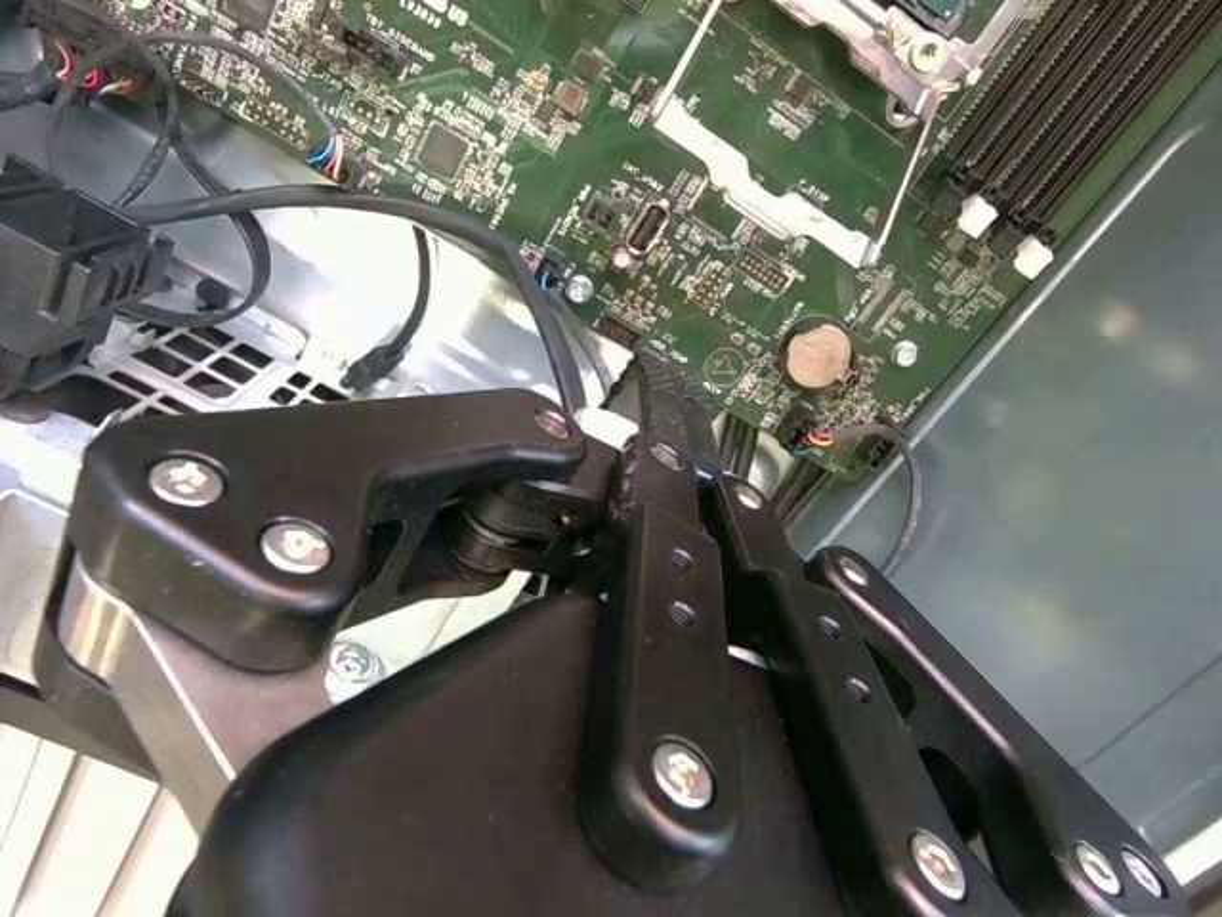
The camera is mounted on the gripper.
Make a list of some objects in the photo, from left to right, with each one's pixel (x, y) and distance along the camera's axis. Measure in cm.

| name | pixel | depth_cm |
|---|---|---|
| black plastic part | [69, 262] | 14.8 |
| black cable | [125, 42] | 19.1 |
| black cable | [258, 249] | 20.7 |
| black cable | [264, 65] | 19.7 |
| black plastic part | [344, 469] | 8.2 |
| black cable | [380, 362] | 24.2 |
| black plastic part | [447, 788] | 5.9 |
| black cable | [461, 228] | 20.7 |
| green motherboard | [533, 119] | 20.4 |
| black cable | [852, 434] | 22.3 |
| black memory slot | [1001, 106] | 19.8 |
| black plastic part | [1032, 807] | 8.7 |

